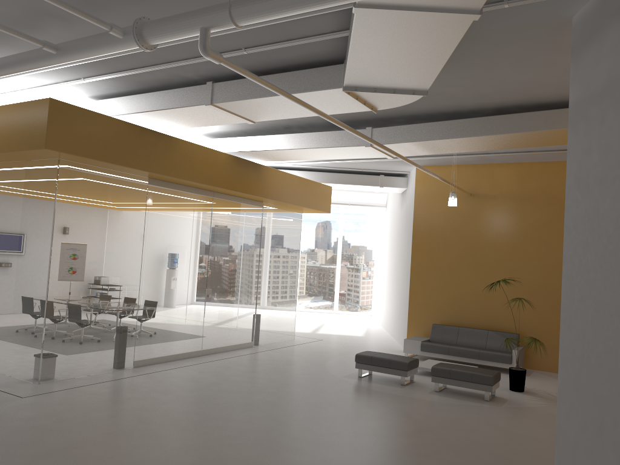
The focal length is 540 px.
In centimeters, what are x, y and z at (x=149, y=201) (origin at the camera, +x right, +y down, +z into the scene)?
(-281, -54, 941)

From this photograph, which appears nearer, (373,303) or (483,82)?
(483,82)

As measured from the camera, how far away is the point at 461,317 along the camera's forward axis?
12.4 meters

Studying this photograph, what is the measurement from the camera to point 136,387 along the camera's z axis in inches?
312

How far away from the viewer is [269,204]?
41.0 feet

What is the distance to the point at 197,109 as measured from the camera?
7822 mm

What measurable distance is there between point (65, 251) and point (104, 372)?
83.4 inches

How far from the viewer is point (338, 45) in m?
6.14

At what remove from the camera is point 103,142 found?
7952 millimetres

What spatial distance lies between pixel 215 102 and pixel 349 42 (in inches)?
105

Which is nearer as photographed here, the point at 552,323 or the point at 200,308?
the point at 200,308

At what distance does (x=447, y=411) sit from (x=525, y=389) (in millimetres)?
2623

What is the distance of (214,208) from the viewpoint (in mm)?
10856

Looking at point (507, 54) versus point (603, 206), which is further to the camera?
point (507, 54)

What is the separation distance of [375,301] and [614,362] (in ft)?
52.6

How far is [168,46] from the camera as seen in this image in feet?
21.3

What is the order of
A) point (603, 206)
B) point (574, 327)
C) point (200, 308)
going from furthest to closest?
1. point (200, 308)
2. point (574, 327)
3. point (603, 206)

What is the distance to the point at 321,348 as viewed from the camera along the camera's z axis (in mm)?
12514

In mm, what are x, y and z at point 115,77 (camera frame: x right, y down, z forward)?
(-2830, -2256, 7829)

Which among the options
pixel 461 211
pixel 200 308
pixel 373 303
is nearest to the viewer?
pixel 200 308

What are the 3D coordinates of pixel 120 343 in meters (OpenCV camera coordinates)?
(-3.15, 1.85, 8.95)

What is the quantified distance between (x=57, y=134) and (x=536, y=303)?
9769 mm

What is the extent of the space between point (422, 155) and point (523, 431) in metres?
6.56
